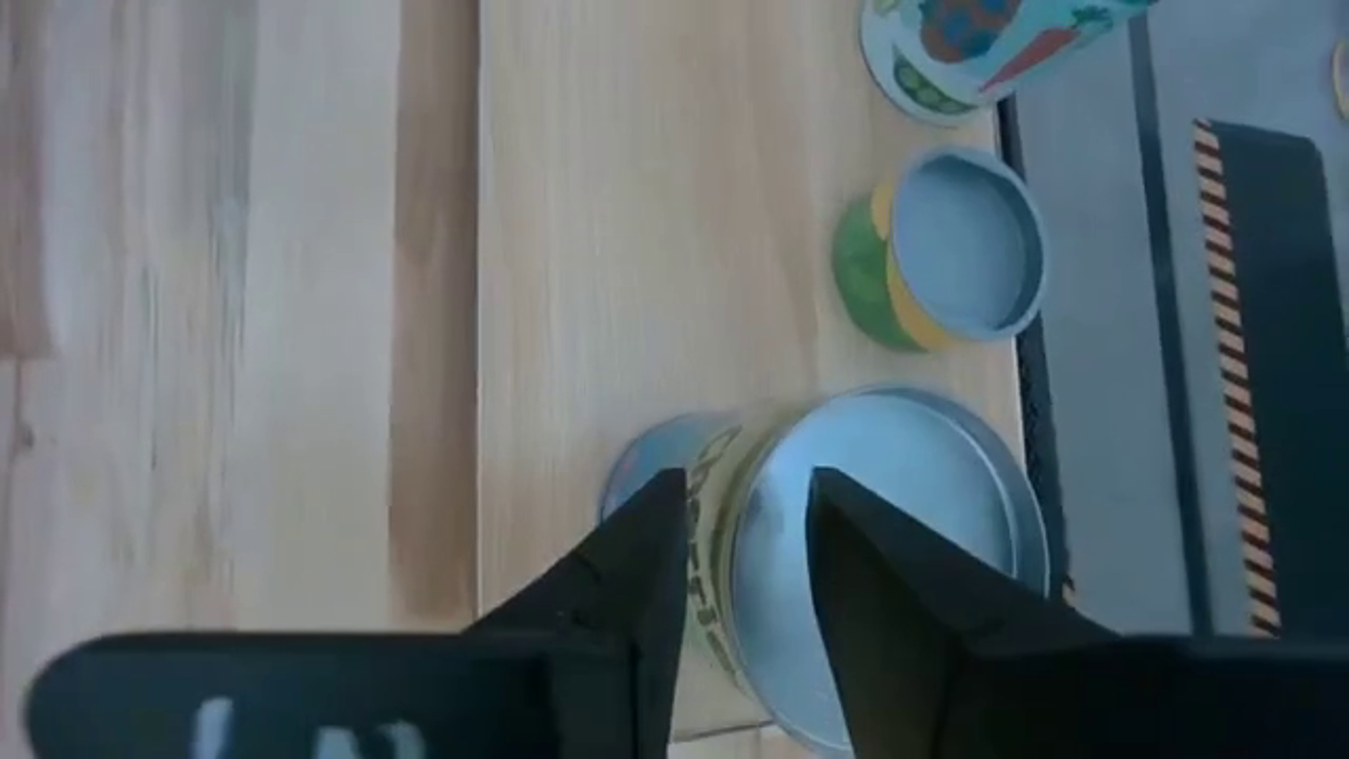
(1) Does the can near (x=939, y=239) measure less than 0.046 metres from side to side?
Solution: no
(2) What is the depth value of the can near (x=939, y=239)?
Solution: Approximately 8.3 inches.
